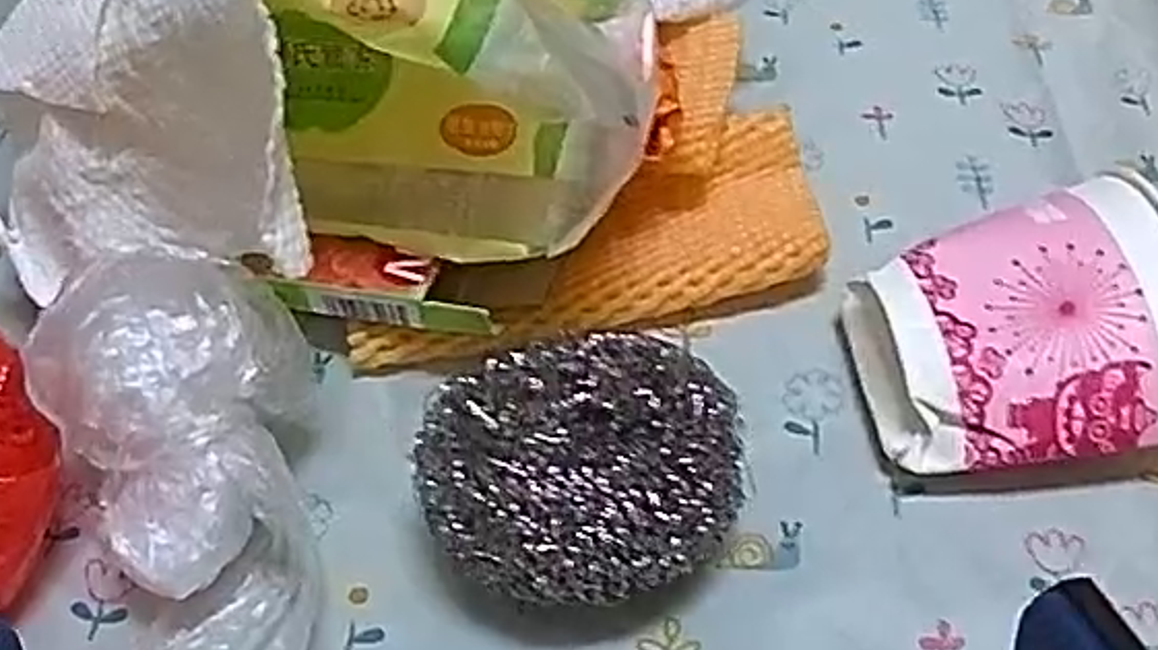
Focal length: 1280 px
Q: If the robot picked up the steel scourer and carried it over to the pink patterned cup, would it move up or down in the image?
A: up
Q: The steel scourer wider than 10 centimeters? (yes/no)
A: no
Q: Horizontal direction for moving the pink patterned cup to the steel scourer? (left/right)
A: left
